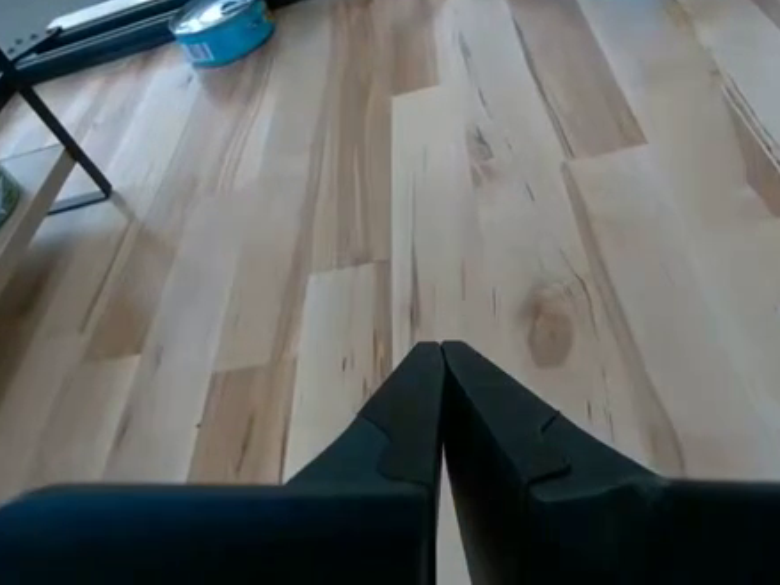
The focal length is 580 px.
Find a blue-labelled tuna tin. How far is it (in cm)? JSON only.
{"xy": [221, 25], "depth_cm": 46.8}
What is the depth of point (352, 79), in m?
0.409
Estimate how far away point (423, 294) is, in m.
0.261
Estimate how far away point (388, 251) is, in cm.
28.5
